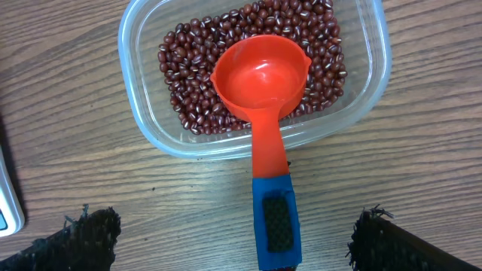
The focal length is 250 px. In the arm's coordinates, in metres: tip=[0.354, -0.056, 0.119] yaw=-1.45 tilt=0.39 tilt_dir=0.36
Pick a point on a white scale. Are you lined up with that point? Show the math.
White scale: pixel (12, 218)
Going straight down, the gripper lands at: (246, 193)
Error right in the picture ≈ -0.235 m
Error up in the picture ≈ -0.056 m
Picture right, in the arm's axes = (cos(yaw), sin(yaw)) = (cos(-1.45), sin(-1.45)) = (0.121, -0.993)
Picture up, in the arm's axes = (-sin(yaw), cos(yaw)) = (0.993, 0.121)
Move = error right × picture right + error up × picture up = -0.235 × (0.121, -0.993) + (-0.056) × (0.993, 0.121) = (-0.084, 0.227) m
Goal = tip + move = (0.354, -0.056) + (-0.084, 0.227) = (0.270, 0.171) m
Distance to move = √((-0.084)² + 0.227²) = 0.242 m
Lined up (within 0.02 m)? 0.242 ≥ 0.02, so no
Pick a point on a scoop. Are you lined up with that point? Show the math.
Scoop: pixel (258, 76)
Going straight down, the gripper lands at: (246, 193)
Error right in the picture ≈ 0.005 m
Error up in the picture ≈ 0.074 m
Picture right, in the arm's axes = (cos(yaw), sin(yaw)) = (cos(-1.45), sin(-1.45)) = (0.121, -0.993)
Picture up, in the arm's axes = (-sin(yaw), cos(yaw)) = (0.993, 0.121)
Move = error right × picture right + error up × picture up = 0.005 × (0.121, -0.993) + 0.074 × (0.993, 0.121) = (0.074, 0.004) m
Goal = tip + move = (0.354, -0.056) + (0.074, 0.004) = (0.428, -0.052) m
Distance to move = √(0.074² + 0.004²) = 0.074 m
Lined up (within 0.02 m)? 0.074 ≥ 0.02, so no
